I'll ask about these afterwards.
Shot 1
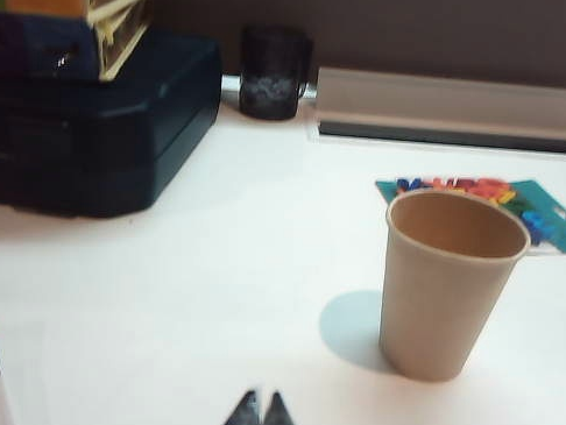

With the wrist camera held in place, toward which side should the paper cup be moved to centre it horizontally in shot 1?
left
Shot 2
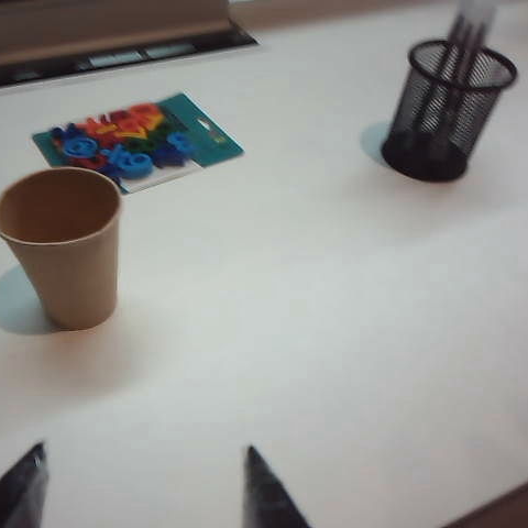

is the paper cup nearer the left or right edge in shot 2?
left
